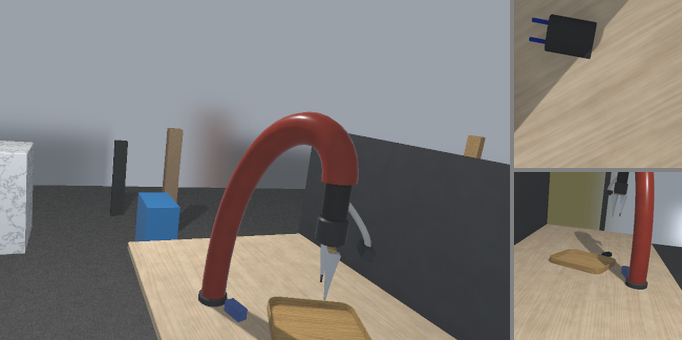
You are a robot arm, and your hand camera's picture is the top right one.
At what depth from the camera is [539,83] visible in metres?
0.339

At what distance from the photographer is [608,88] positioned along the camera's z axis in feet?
1.117

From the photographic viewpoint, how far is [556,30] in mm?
299

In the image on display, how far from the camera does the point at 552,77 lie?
33.7 cm

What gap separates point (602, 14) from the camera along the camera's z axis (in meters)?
0.317
